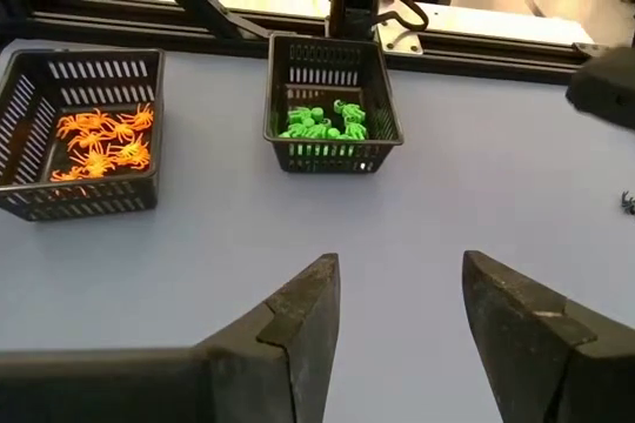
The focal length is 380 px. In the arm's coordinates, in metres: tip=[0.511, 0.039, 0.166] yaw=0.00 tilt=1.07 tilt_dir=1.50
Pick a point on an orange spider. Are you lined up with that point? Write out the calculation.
Orange spider: at (141, 119)
Spot straight below the gripper: (344, 412)
Offset right in the image: about -0.196 m
Offset up in the image: about 0.232 m
Image right, in the arm's axes = (cos(yaw), sin(yaw)) = (cos(0.00), sin(0.00)) = (1.000, 0.000)
Image up, in the arm's axes = (-sin(yaw), cos(yaw)) = (0.000, 1.000)
Move = offset right * image right + offset up * image up = -0.196 * (1.000, 0.000) + 0.232 * (0.000, 1.000) = (-0.196, 0.232) m
New position = tip + move = (0.511, 0.039) + (-0.196, 0.232) = (0.315, 0.271) m
Distance to move = sqrt((-0.196)^2 + 0.232^2) = 0.304 m
Lined up (within 0.02 m)? 0.304 >= 0.02, so no
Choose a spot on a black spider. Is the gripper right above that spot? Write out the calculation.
Black spider: at (632, 206)
Spot straight below the gripper: (344, 412)
Offset right in the image: about 0.285 m
Offset up in the image: about 0.194 m
Image right, in the arm's axes = (cos(yaw), sin(yaw)) = (cos(0.00), sin(0.00)) = (1.000, 0.000)
Image up, in the arm's axes = (-sin(yaw), cos(yaw)) = (0.000, 1.000)
Move = offset right * image right + offset up * image up = 0.285 * (1.000, 0.000) + 0.194 * (0.000, 1.000) = (0.285, 0.194) m
New position = tip + move = (0.511, 0.039) + (0.285, 0.194) = (0.796, 0.233) m
Distance to move = sqrt(0.285^2 + 0.194^2) = 0.345 m
Lined up (within 0.02 m)? 0.345 >= 0.02, so no
